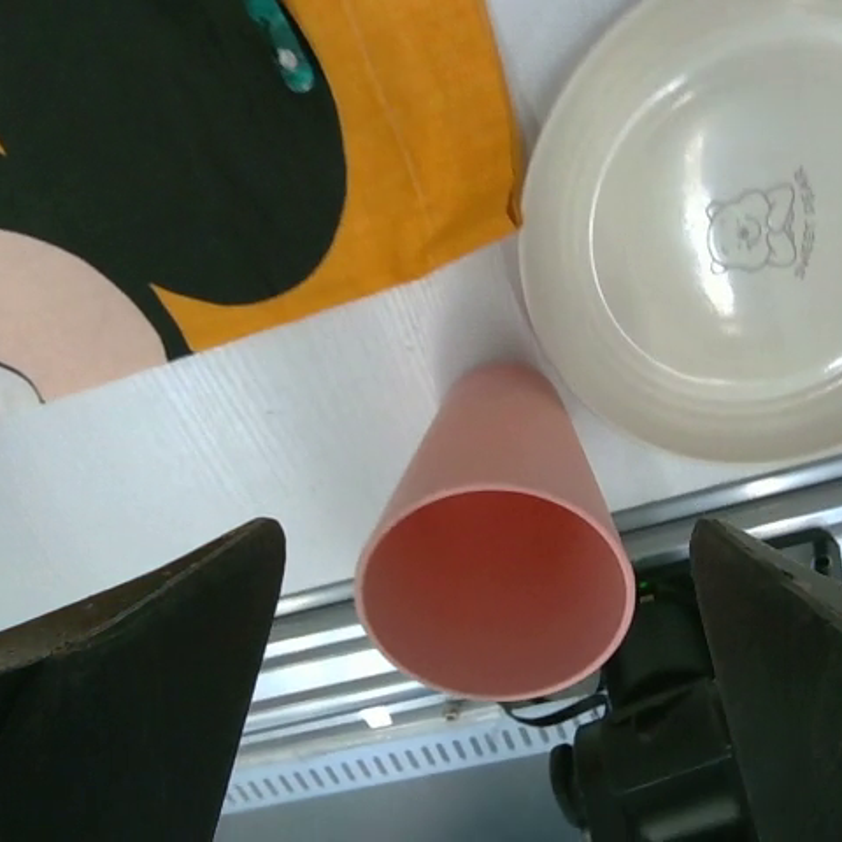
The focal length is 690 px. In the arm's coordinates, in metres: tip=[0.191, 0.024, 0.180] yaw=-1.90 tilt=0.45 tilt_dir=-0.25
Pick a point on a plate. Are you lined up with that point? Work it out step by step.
Plate: pixel (784, 200)
Spot straight below the gripper: (503, 315)
Gap right in the image ~ 0.113 m
Gap up in the image ~ 0.051 m
Image right, in the arm's axes = (cos(yaw), sin(yaw)) = (cos(-1.90), sin(-1.90)) = (-0.323, -0.946)
Image up, in the arm's axes = (-sin(yaw), cos(yaw)) = (0.946, -0.323)
Move = gap right * image right + gap up * image up = 0.113 * (-0.323, -0.946) + 0.051 * (0.946, -0.323) = (0.012, -0.123) m
Goal = tip + move = (0.191, 0.024) + (0.012, -0.123) = (0.203, -0.099) m
Distance to move = sqrt(0.012**2 + (-0.123)**2) = 0.124 m
Lined up (within 0.02 m)? 0.124 >= 0.02, so no
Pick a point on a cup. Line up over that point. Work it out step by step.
Cup: pixel (495, 579)
Spot straight below the gripper: (503, 315)
Gap right in the image ~ 0.000 m
Gap up in the image ~ -0.080 m
Image right, in the arm's axes = (cos(yaw), sin(yaw)) = (cos(-1.90), sin(-1.90)) = (-0.323, -0.946)
Image up, in the arm's axes = (-sin(yaw), cos(yaw)) = (0.946, -0.323)
Move = gap right * image right + gap up * image up = 0.000 * (-0.323, -0.946) + (-0.080) * (0.946, -0.323) = (-0.076, 0.026) m
Goal = tip + move = (0.191, 0.024) + (-0.076, 0.026) = (0.115, 0.050) m
Distance to move = sqrt((-0.076)**2 + 0.026**2) = 0.080 m
Lined up already (within 0.02 m)? 0.080 >= 0.02, so no
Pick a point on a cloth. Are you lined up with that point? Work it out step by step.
Cloth: pixel (176, 179)
Spot straight below the gripper: (503, 315)
Gap right in the image ~ -0.132 m
Gap up in the image ~ 0.056 m
Image right, in the arm's axes = (cos(yaw), sin(yaw)) = (cos(-1.90), sin(-1.90)) = (-0.323, -0.946)
Image up, in the arm's axes = (-sin(yaw), cos(yaw)) = (0.946, -0.323)
Move = gap right * image right + gap up * image up = -0.132 * (-0.323, -0.946) + 0.056 * (0.946, -0.323) = (0.096, 0.107) m
Goal = tip + move = (0.191, 0.024) + (0.096, 0.107) = (0.287, 0.131) m
Distance to move = sqrt(0.096**2 + 0.107**2) = 0.144 m
Lined up (within 0.02 m)? 0.144 >= 0.02, so no
